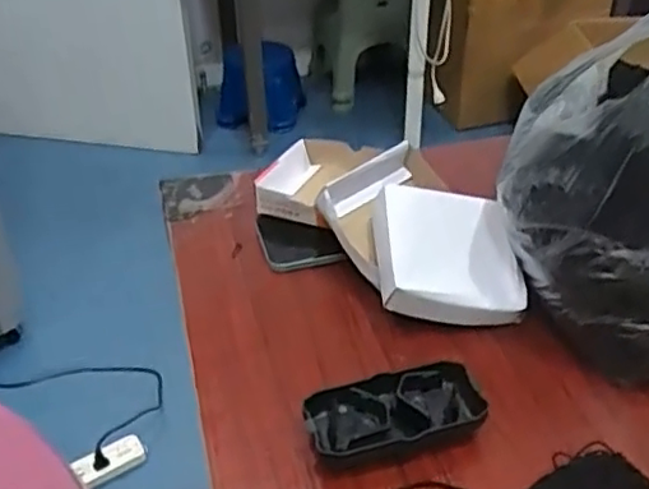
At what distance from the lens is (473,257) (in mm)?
546

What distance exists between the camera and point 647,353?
48.3 centimetres

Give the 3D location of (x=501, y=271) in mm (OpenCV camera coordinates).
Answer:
(131, 20, 547)

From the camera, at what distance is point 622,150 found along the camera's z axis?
1.382 feet

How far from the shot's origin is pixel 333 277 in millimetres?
594

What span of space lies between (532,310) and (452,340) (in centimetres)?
6.5

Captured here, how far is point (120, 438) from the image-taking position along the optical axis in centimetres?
131.4

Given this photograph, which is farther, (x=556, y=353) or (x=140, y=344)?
(x=140, y=344)

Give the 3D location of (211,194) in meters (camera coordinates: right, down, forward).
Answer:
(-0.105, -0.046, 0.689)

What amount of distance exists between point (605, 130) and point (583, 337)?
15.4cm

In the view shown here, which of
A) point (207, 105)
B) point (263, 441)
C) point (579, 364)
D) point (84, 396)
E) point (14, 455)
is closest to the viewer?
point (263, 441)

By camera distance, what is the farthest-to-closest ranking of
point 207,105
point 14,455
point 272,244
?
point 207,105, point 14,455, point 272,244

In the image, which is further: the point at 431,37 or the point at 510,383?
the point at 431,37

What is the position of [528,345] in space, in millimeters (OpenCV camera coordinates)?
(147, 72, 532)

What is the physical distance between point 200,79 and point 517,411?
88.24 inches

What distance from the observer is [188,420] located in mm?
1343

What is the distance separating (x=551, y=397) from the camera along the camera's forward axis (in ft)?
1.648

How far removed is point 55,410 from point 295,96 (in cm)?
122.4

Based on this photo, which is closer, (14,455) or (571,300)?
(571,300)

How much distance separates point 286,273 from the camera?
0.608m

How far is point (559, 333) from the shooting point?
526 millimetres

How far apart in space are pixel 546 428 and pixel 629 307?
0.315ft

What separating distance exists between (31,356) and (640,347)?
4.466ft
